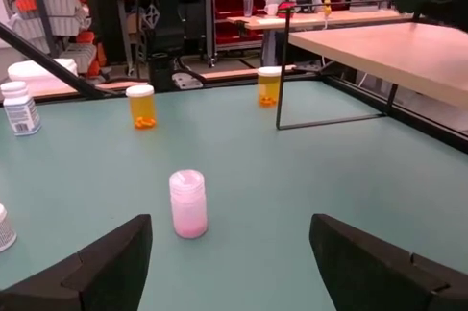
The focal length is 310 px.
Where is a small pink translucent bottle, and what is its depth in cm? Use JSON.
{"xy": [186, 203], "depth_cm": 28.1}
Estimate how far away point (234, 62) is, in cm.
364.8
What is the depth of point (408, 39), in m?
0.351
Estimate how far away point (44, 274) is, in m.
0.064
